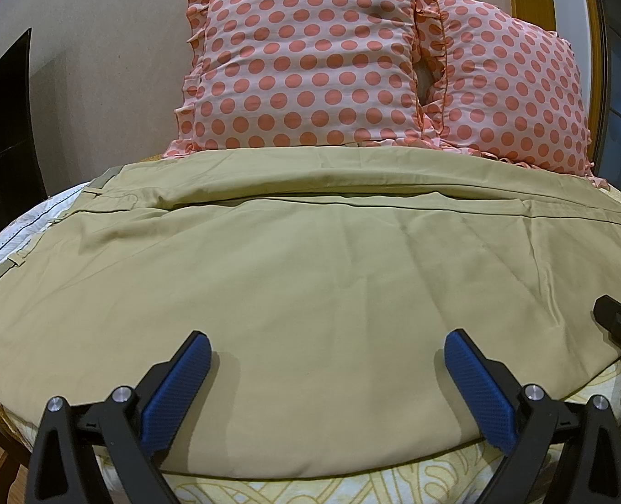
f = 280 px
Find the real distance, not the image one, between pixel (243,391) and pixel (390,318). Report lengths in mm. about 74 mm
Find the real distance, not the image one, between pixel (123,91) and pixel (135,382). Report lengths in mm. about 747 mm
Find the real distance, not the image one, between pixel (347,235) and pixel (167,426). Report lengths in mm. about 157 mm
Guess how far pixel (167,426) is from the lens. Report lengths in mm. about 66 mm
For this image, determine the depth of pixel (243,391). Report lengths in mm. about 98 mm
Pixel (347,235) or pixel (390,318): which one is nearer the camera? pixel (390,318)
